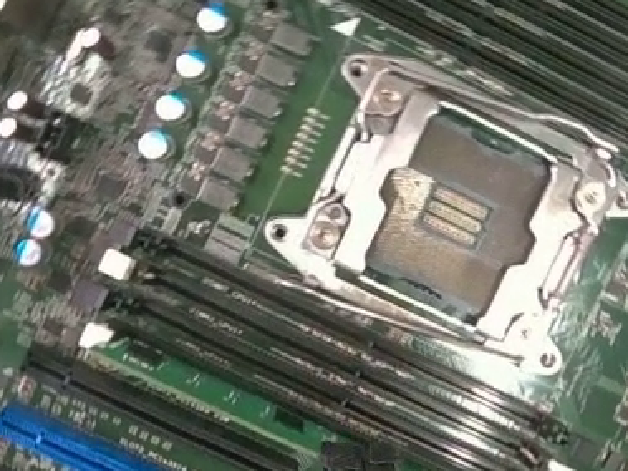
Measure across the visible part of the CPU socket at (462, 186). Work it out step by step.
Physical span ≈ 7.6 cm
Edges: (408, 327), (497, 98)
Span in pixels = √((497 − 408)² + (327 − 98)²) = 246 px
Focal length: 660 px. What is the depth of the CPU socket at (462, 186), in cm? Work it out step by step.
Distance from the camera = focal length × physical span / span in pixels = 660 × 7.6 / 246 = 20.4 cm
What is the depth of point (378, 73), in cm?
19.9
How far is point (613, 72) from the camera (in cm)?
20.5
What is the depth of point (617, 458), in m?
0.213
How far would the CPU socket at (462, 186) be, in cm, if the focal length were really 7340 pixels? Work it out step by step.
Distance from the camera = focal length × physical span / span in pixels = 7340 × 7.6 / 246 = 226.8 cm
